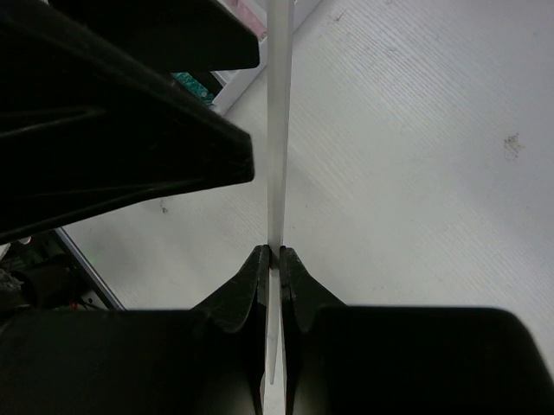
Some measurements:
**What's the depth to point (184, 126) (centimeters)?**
7.8 centimeters

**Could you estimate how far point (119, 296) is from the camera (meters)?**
0.435 meters

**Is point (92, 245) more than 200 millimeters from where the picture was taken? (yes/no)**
Yes

